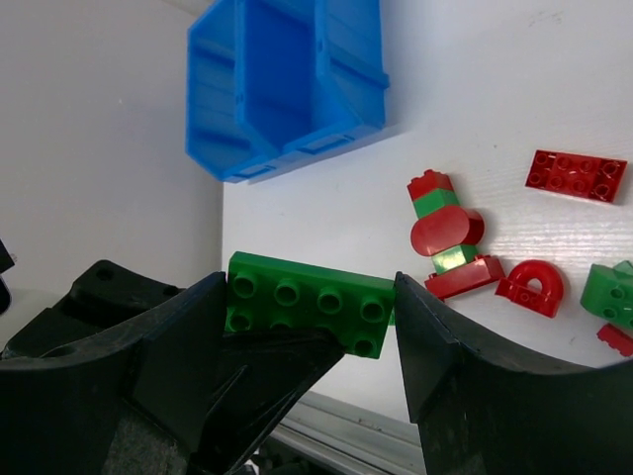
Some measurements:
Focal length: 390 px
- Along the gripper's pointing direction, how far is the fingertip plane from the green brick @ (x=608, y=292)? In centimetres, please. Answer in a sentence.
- Looking down the gripper's axis, the fingertips are behind the green brick @ (x=608, y=292) by 6.4 cm.
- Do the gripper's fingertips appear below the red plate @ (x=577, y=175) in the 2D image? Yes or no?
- Yes.
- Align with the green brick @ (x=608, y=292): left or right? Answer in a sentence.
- Compared with the jaws, the green brick @ (x=608, y=292) is off to the right.
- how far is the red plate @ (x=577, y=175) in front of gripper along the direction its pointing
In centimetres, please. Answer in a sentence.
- Moving straight along its axis, the tool tip reaches the level of the red plate @ (x=577, y=175) after 14.5 cm.
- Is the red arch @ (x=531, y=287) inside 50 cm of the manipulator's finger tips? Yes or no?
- Yes
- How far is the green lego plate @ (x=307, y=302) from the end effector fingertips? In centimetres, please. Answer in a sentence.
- The gap between the jaw tips and the green lego plate @ (x=307, y=302) is about 1.0 cm.
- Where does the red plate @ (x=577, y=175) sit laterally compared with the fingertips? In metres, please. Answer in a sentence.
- The left/right displacement of the red plate @ (x=577, y=175) relative to the tool tip is 0.199 m to the right.
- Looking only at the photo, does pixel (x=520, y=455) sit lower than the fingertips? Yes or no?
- Yes.
